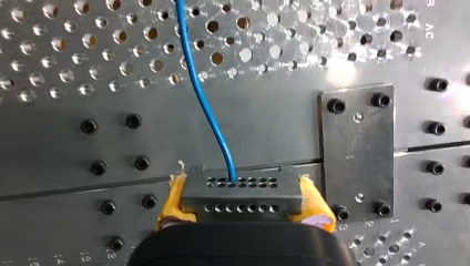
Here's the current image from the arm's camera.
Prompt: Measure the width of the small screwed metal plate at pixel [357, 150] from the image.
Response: 51 mm

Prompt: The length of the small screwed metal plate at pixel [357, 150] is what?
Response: 100 mm

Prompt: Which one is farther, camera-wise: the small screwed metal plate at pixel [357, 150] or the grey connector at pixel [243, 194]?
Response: The small screwed metal plate

